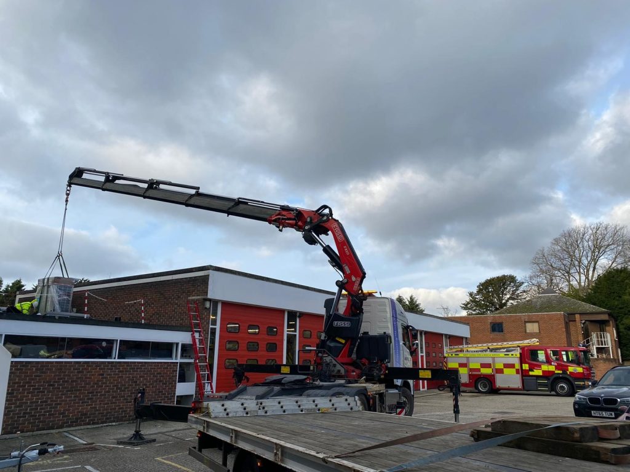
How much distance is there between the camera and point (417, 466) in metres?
2.79

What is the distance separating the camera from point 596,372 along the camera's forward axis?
3388 centimetres

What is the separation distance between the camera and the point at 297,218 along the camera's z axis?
12773mm

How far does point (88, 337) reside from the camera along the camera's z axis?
35.0 feet

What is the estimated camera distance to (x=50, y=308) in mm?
12281

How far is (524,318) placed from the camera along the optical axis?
38406 mm

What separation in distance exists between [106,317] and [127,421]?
6.55 m

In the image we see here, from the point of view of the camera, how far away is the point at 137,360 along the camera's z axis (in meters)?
11.6

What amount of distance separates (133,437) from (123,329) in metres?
3.20

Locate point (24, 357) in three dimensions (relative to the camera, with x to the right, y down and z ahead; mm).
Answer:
(-6053, 2530, 9711)

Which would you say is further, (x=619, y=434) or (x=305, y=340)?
(x=305, y=340)

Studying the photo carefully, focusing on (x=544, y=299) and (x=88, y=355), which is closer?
(x=88, y=355)

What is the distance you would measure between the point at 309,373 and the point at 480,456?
810cm

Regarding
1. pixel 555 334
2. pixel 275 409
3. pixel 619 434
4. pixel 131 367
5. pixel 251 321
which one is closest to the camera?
pixel 619 434

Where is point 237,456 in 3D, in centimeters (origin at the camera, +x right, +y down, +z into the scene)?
(-79, 224, 472)

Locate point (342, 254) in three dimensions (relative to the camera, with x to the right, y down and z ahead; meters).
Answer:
(0.70, 0.48, 11.99)

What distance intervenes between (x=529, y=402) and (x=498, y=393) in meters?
4.68

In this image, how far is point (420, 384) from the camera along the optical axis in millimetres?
23594

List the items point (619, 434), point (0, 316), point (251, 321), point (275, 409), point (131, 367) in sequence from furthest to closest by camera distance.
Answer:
point (251, 321)
point (131, 367)
point (0, 316)
point (275, 409)
point (619, 434)

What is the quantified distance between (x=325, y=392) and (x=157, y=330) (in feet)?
20.8

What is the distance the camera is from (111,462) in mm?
7234

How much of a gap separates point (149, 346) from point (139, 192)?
4.57 metres

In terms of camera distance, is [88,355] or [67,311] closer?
[88,355]
